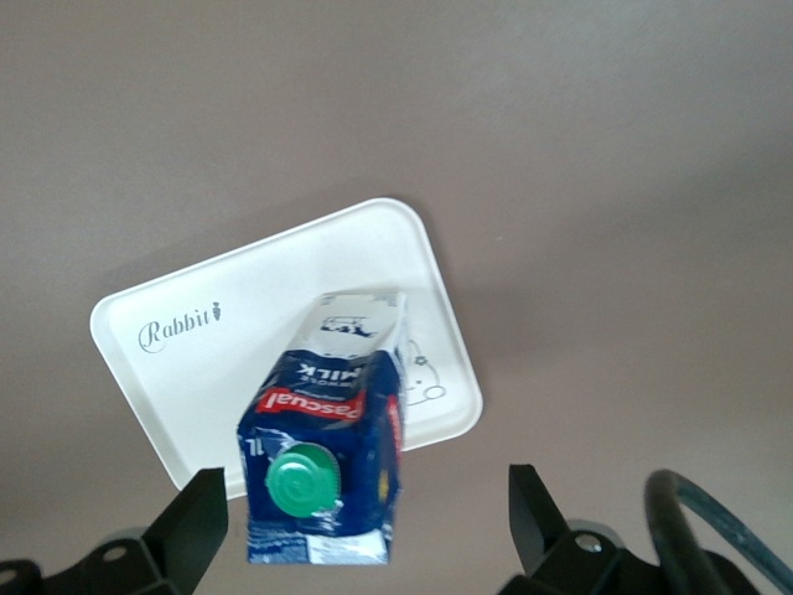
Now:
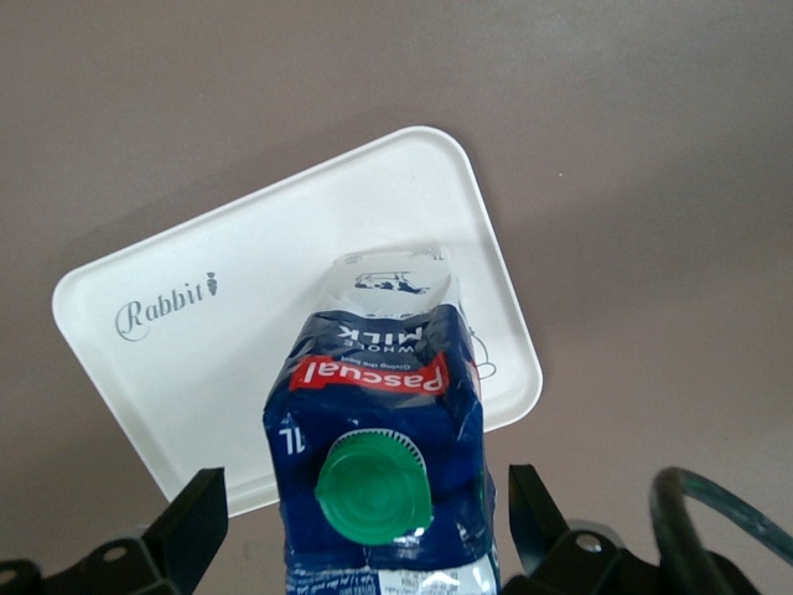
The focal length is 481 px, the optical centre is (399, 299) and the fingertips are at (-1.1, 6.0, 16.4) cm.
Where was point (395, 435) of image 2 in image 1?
[320, 448]
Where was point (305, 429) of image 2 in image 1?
[264, 440]
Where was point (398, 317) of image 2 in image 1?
[347, 357]
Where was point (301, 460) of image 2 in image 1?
[260, 460]
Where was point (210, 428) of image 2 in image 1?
[210, 426]
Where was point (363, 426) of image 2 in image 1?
[300, 441]
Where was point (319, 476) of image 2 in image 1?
[268, 472]
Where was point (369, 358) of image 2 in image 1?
[317, 390]
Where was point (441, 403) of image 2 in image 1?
[354, 428]
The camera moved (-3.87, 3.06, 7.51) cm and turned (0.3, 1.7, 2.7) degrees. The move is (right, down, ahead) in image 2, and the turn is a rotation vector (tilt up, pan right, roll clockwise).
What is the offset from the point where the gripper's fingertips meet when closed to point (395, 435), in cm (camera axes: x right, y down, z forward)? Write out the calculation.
Match in image 1: (320, 448)
Lens distortion: small
Corrected for the turn = (320, 448) rotated by (-0.3, -1.7, -2.7) degrees = (312, 455)
Disparity in x = 312 - 395 = -83 px
Pixels from centre = 312 - 399 = -87 px
Depth = (focal length * move right - pixels from centre * move ahead) / disparity = (481 * (-3.87) - (-87) * 7.51) / (-83) = (-1861.47 - (-653.37)) / (-83) = -1208.1 / (-83) = 14.6 cm
Right of the camera = (x - centre x) * depth / focal length = (395 - 399) * 14.6 / 481 = -0.1 cm
Down from the camera = (y - centre y) * depth / focal length = (435 - 299) * 14.6 / 481 = 4.1 cm
Offset = (right, down, depth) - fingertips = (-0.1, 4.1, 14.6) - (-1.1, 6.0, 16.4) = (1.0, -1.9, -1.8) cm
Would the fingertips close on that exact spot? no
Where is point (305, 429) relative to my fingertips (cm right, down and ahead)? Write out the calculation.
Match in image 1: (264, 440)
Lens distortion: small
Corrected for the turn = (264, 440) rotated by (-0.3, -1.7, -2.7) degrees = (255, 451)
Disparity in x = 255 - 305 = -50 px
Pixels from centre = 255 - 399 = -144 px
Depth = (focal length * move right - pixels from centre * move ahead) / disparity = (481 * (-3.87) - (-144) * 7.51) / (-50) = (-1861.47 - (-1081.44)) / (-50) = -780.03 / (-50) = 15.6 cm
Right of the camera = (x - centre x) * depth / focal length = (305 - 399) * 15.6 / 481 = -3.0 cm
Down from the camera = (y - centre y) * depth / focal length = (429 - 299) * 15.6 / 481 = 4.2 cm
Offset = (right, down, depth) - fingertips = (-3.0, 4.2, 15.6) - (-1.1, 6.0, 16.4) = (-1.9, -1.8, -0.8) cm
Would the fingertips close on that exact spot? no
